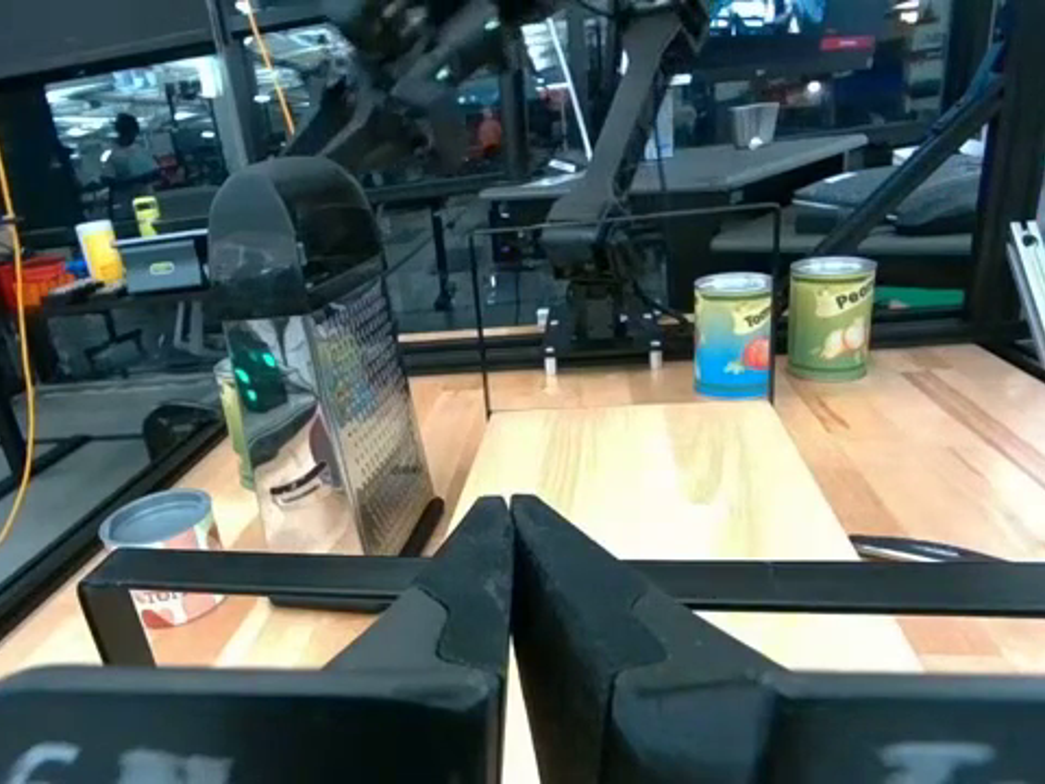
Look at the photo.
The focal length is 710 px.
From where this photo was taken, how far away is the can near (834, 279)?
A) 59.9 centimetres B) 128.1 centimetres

A

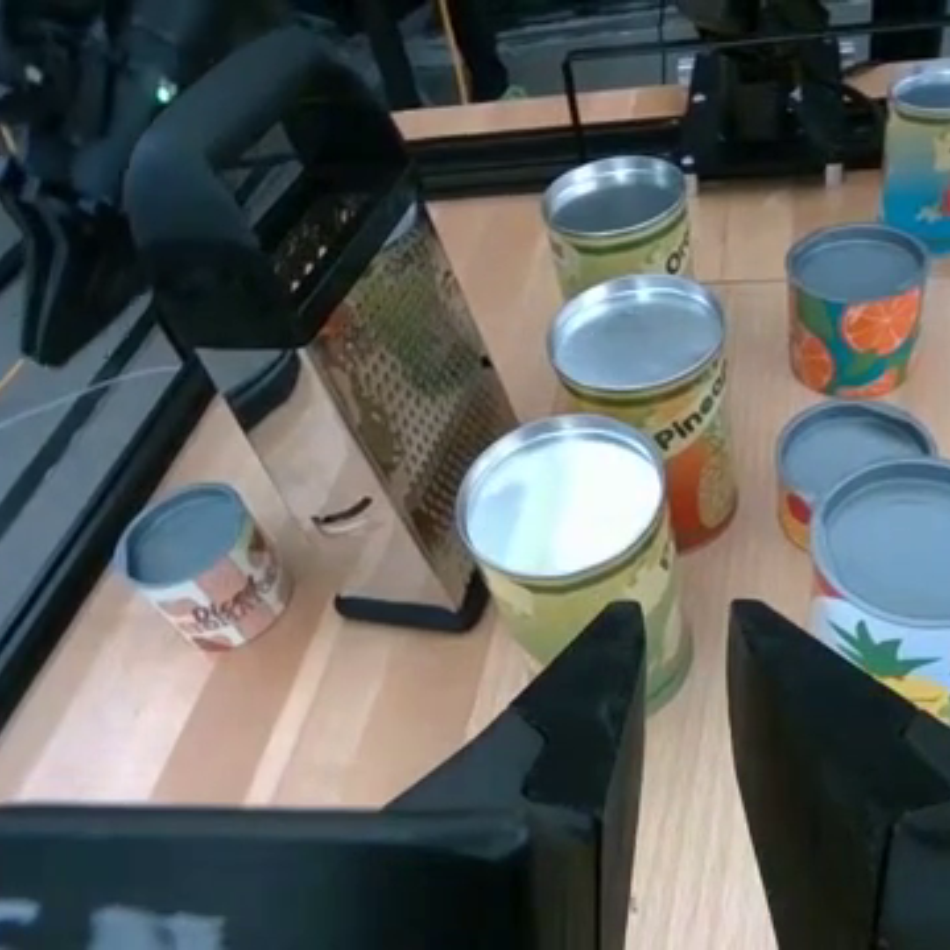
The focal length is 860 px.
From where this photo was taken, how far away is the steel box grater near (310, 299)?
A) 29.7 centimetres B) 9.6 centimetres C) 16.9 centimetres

A

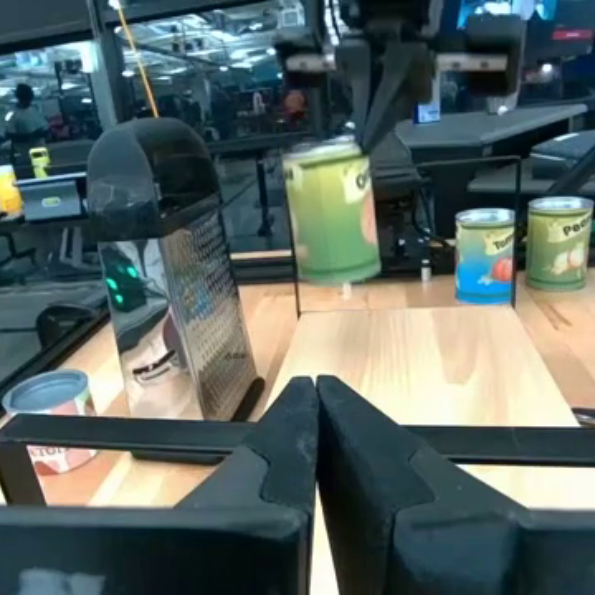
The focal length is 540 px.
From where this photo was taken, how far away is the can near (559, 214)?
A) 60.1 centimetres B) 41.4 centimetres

A

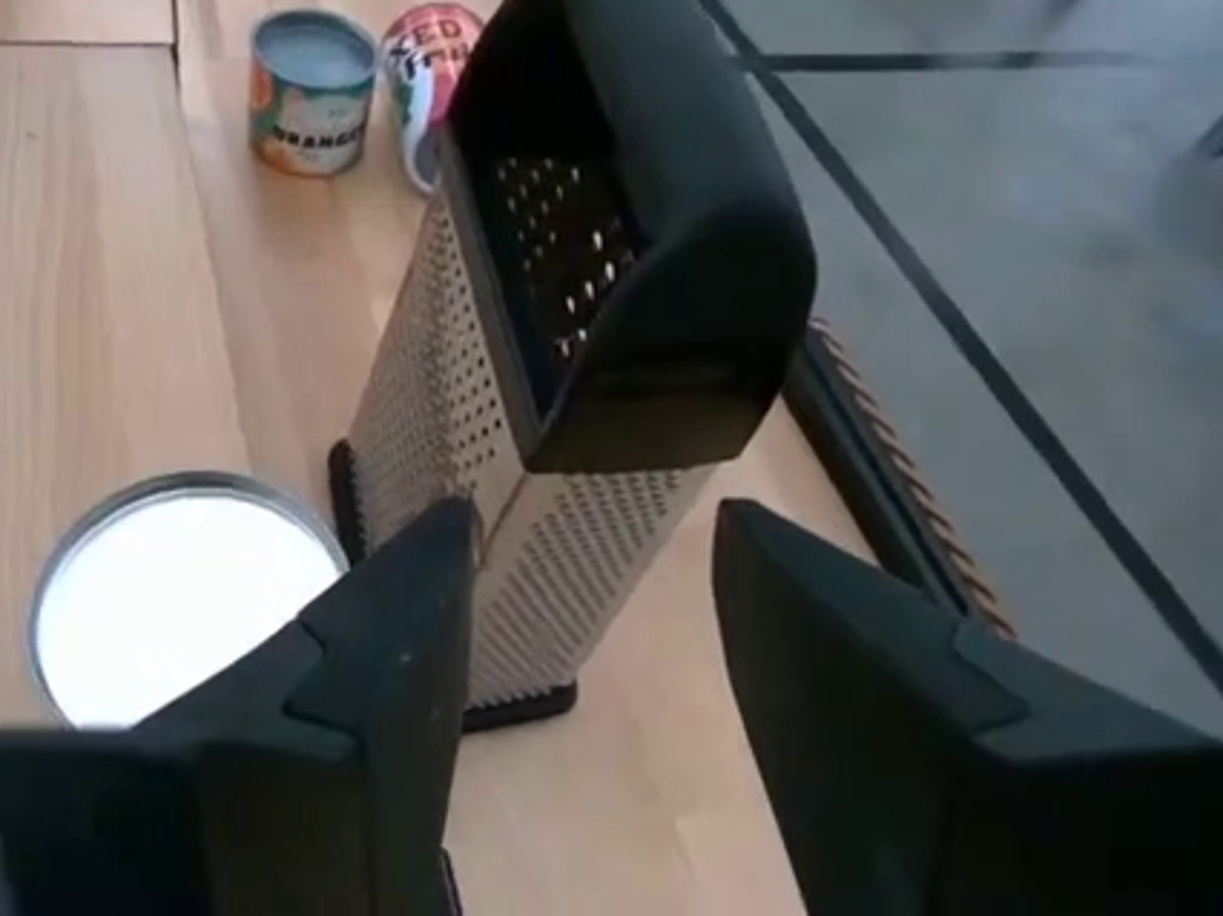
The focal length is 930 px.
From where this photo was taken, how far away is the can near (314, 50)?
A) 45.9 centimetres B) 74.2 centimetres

A

